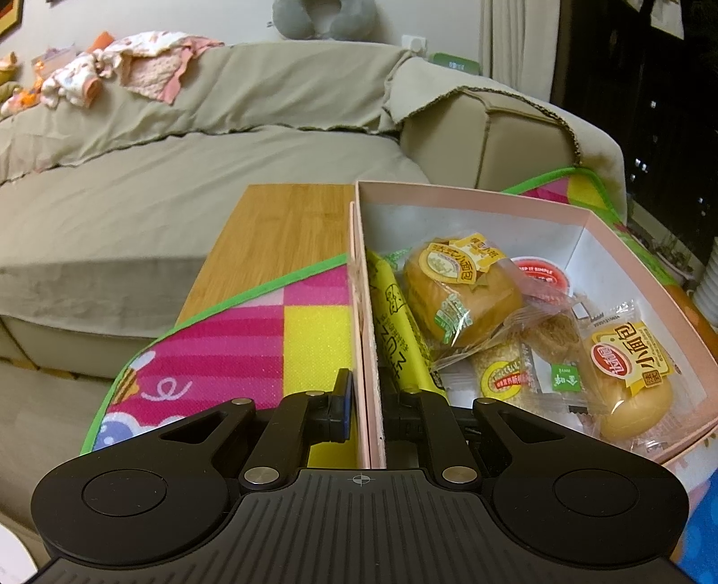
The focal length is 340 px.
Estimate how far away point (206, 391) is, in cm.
15.4
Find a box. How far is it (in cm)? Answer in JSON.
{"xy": [392, 215], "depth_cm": 22.1}
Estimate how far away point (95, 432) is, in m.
0.126
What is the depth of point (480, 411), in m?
0.086
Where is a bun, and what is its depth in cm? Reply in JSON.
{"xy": [494, 297], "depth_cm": 15.1}
